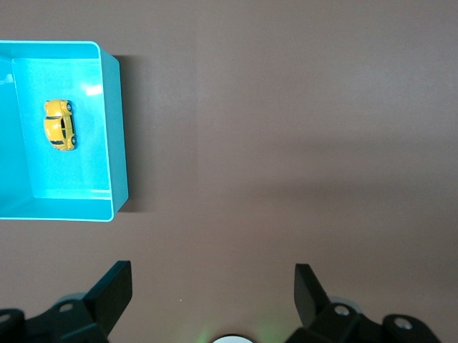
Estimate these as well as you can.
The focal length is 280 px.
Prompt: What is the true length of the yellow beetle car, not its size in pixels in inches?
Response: Maybe 4.1 inches.

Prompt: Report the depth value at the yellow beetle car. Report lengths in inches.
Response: Depth: 22.0 inches.

